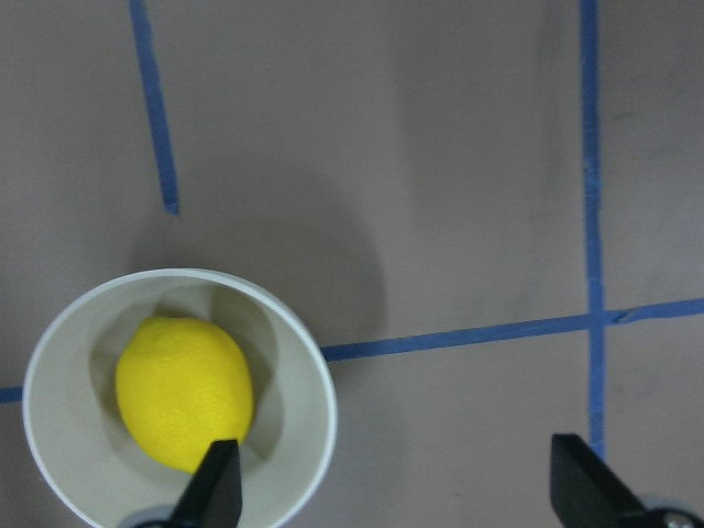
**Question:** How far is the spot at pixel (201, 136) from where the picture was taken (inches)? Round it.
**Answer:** 11 in.

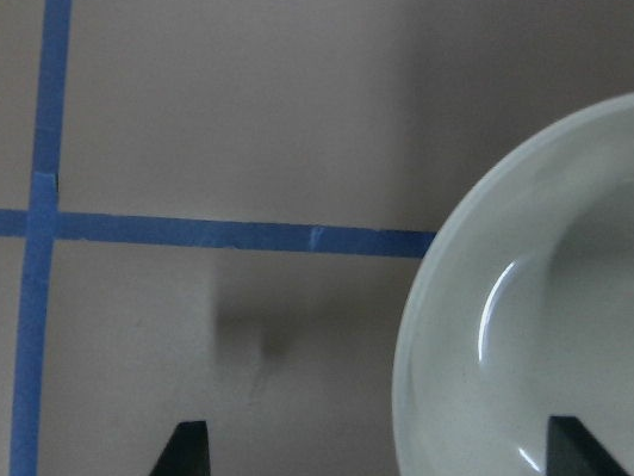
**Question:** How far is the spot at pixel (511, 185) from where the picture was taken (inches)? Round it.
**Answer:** 7 in.

